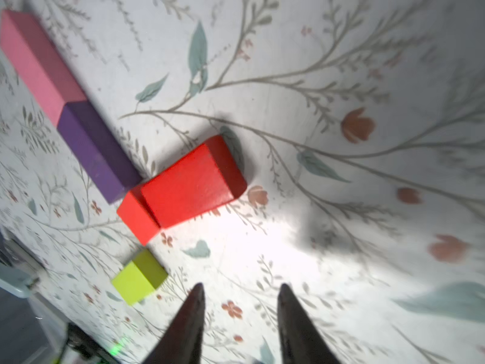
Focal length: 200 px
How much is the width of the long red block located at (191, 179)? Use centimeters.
around 2.7 centimeters
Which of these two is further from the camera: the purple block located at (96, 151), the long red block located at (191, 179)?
the purple block
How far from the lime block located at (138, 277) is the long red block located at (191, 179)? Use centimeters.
around 11.3 centimeters
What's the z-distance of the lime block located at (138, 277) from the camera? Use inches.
around 6.4 inches
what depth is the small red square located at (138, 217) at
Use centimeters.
around 13.3 centimeters
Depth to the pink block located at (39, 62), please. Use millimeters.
around 122 millimeters
